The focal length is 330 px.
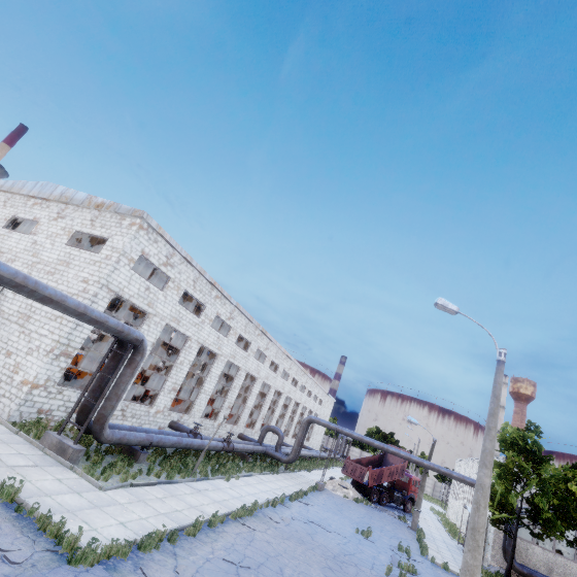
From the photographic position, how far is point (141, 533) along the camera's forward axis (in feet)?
32.8

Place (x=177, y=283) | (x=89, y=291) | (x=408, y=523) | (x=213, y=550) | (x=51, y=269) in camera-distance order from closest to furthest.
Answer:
(x=213, y=550) → (x=89, y=291) → (x=51, y=269) → (x=177, y=283) → (x=408, y=523)

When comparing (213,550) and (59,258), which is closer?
(213,550)

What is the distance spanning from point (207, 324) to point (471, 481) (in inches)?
935

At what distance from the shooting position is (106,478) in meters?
12.6

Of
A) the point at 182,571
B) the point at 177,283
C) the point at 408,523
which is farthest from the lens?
the point at 408,523

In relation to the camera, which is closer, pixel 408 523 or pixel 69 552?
pixel 69 552

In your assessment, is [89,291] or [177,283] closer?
[89,291]

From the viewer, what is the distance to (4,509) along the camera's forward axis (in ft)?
28.3

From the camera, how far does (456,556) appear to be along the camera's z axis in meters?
23.7

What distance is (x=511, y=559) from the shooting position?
19.7m

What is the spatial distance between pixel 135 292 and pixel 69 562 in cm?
1369

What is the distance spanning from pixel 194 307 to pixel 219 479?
21533 millimetres

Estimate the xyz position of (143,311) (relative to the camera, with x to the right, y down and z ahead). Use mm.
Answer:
(-8654, 1412, 20323)

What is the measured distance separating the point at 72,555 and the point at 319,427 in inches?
2482

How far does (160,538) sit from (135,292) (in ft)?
41.9

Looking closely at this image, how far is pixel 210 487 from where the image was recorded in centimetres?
1695

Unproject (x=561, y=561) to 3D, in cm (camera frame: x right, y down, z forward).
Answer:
(1975, 1975, 2309)

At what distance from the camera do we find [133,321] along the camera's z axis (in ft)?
136

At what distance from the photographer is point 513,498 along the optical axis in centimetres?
2179

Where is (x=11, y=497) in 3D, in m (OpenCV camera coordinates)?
(-7.16, 5.42, 9.01)

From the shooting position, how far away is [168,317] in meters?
22.1

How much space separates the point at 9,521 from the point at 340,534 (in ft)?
50.6
